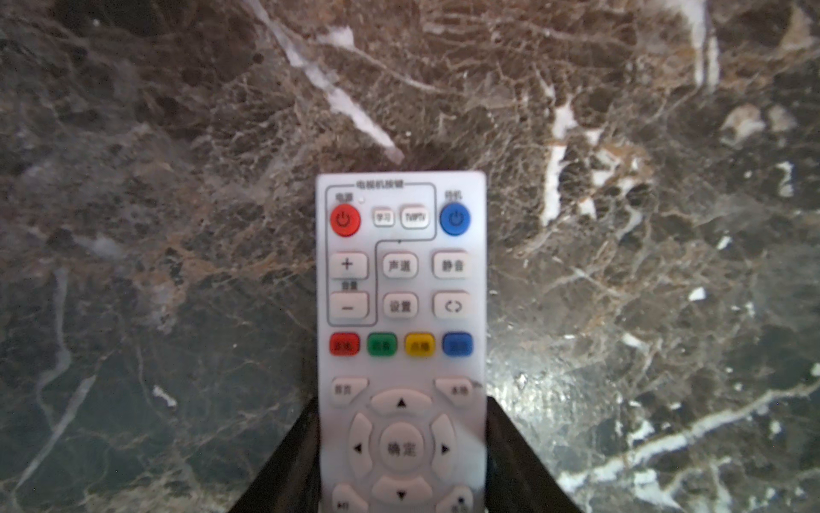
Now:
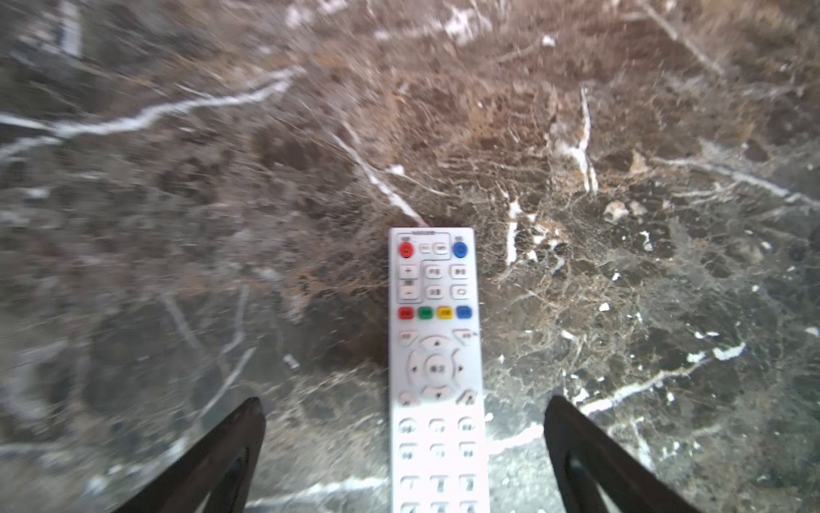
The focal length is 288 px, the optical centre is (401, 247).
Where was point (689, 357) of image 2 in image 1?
[816, 368]
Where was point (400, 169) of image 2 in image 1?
[347, 37]
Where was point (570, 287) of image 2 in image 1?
[646, 262]
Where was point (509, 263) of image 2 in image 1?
[546, 222]
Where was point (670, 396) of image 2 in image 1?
[776, 427]
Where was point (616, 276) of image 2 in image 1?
[725, 242]
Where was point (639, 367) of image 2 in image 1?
[738, 386]
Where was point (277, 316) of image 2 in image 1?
[130, 321]
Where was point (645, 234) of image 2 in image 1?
[785, 166]
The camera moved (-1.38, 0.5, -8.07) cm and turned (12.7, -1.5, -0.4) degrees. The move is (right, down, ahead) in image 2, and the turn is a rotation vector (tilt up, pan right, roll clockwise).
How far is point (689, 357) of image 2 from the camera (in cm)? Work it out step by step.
Same point in image 1: (816, 368)
Lens distortion: small
Without the rotation = (816, 368) rotated by (-12.7, 1.5, 0.4) degrees = (900, 464)
Disparity in x = 900 - 689 = 211 px
Pixels from centre = 900 - 401 = 499 px
Depth = (focal length · move right - pixels from centre · move ahead) / disparity = (288 · (-1.38) - 499 · (-8.07)) / 211 = (-397.44 - (-4026.93)) / 211 = 3629.49 / 211 = 17.2 cm
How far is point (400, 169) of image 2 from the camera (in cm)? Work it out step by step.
Same point in image 1: (347, 37)
Lens distortion: small, but non-square pixels can throw off triangulation
Depth by eye ≈ 18.7 cm
